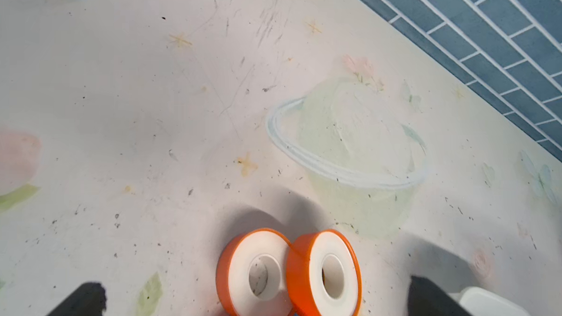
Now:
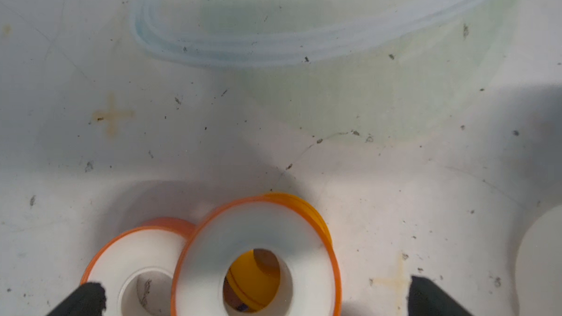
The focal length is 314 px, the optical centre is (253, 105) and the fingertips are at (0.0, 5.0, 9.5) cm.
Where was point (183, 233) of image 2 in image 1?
[286, 241]
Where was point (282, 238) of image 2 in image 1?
[342, 257]
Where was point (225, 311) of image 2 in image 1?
[322, 282]
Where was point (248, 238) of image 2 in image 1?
[331, 250]
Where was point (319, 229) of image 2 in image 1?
[355, 258]
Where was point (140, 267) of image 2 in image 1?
[263, 252]
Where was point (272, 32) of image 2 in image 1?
[325, 159]
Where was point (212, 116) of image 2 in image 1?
[293, 187]
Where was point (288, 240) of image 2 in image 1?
[344, 259]
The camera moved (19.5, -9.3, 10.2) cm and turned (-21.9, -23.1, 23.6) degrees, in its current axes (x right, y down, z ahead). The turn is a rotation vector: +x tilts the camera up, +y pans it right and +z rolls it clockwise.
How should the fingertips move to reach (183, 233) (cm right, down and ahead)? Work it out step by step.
Same point in image 1: (286, 241)
Lens distortion: small
With the camera's turn undone = (286, 241) rotated by (21.9, 23.1, -23.6) degrees = (451, 72)
Shift in x = 451 − 183 = 268 px
Pixels from centre = 451 − 253 = 198 px
Depth = (focal length × move right − pixels from centre × move ahead) / shift = (314 × 19.5 − 198 × 10.2) / 268 = (6123 − 2019.6) / 268 = 4103.4 / 268 = 15.3 cm
Right of the camera ≈ -3.4 cm
Down from the camera ≈ 5.8 cm
Offset = (right, down, depth) − fingertips = (-3.4, 5.8, 15.3) − (0.0, 5.0, 9.5) = (-3.4, 0.8, 5.8) cm
If I closed now, would that point be between the fingertips? no
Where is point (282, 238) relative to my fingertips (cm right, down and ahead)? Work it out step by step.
Same point in image 1: (342, 257)
Lens distortion: small
With the camera's turn undone = (342, 257) rotated by (21.9, 23.1, -23.6) degrees = (529, 65)
Shift in x = 529 − 282 = 247 px
Pixels from centre = 529 − 253 = 276 px
Depth = (focal length × move right − pixels from centre × move ahead) / shift = (314 × 19.5 − 276 × 10.2) / 247 = (6123 − 2815.2) / 247 = 3307.8 / 247 = 13.4 cm
Right of the camera ≈ 1.2 cm
Down from the camera ≈ 5.3 cm
Offset = (right, down, depth) − fingertips = (1.2, 5.3, 13.4) − (0.0, 5.0, 9.5) = (1.2, 0.3, 3.9) cm
If I closed now, would that point be between the fingertips? no
